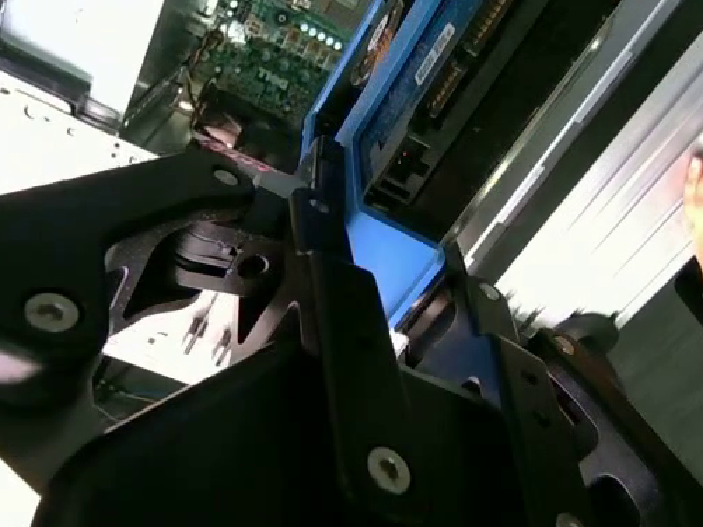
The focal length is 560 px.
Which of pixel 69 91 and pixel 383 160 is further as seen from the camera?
pixel 69 91

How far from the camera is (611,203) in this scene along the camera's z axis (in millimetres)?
539

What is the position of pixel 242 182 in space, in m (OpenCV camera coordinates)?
(-0.022, -0.016, 0.110)

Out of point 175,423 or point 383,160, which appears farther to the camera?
point 383,160

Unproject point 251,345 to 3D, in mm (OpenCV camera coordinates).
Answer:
(-19, 15, 105)

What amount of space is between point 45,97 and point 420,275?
0.268 meters

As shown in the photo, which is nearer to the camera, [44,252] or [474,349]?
[44,252]

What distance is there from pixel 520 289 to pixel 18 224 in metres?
0.563

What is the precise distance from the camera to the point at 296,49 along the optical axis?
1.432 ft

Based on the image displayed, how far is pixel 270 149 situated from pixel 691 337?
173.5cm

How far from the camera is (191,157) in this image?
0.350ft

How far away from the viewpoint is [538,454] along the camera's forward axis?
0.083 m

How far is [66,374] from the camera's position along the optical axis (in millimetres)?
65

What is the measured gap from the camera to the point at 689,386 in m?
1.809

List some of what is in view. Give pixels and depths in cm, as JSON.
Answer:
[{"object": "disk", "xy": [485, 34], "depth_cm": 11.6}]

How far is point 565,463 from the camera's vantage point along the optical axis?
0.084 meters

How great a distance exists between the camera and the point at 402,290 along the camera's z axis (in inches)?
5.59

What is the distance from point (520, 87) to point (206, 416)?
94mm
